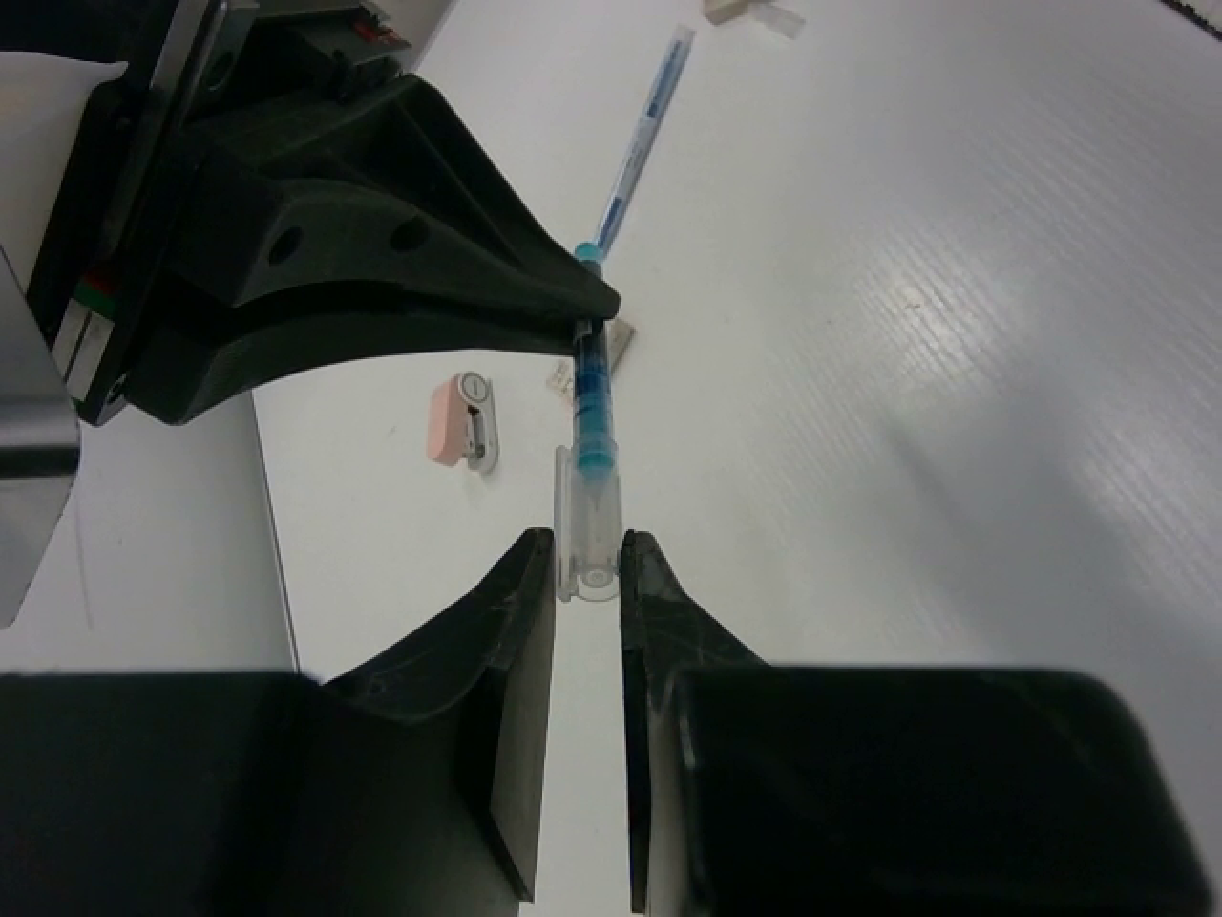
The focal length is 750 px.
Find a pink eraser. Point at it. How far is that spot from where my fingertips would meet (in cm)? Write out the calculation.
Where the fingertips would meet: pixel (586, 550), depth ~ 14.9 cm
Pink eraser: pixel (447, 409), depth ~ 47.5 cm
Forward = object depth - fingertip depth = 47.5 - 14.9 = 32.6 cm
Right of the fingertips ~ -10.1 cm
Down from the fingertips ~ -5.4 cm
Distance = sqrt(forward**2 + right**2 + down**2) = sqrt(32.6**2 + (-10.1)**2 + (-5.4)**2) = 34.6 cm
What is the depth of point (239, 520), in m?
0.771
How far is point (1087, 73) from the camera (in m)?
0.275
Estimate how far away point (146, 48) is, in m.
0.106
